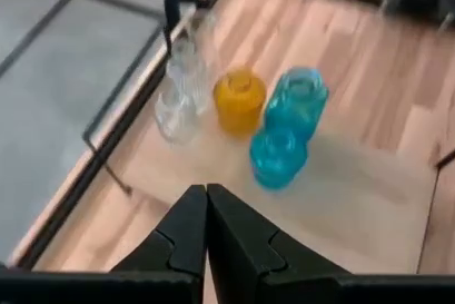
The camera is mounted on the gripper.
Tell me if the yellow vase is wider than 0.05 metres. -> Yes.
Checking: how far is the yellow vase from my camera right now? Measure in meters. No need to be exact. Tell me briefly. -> From where the picture was taken, the yellow vase is about 0.48 metres away.
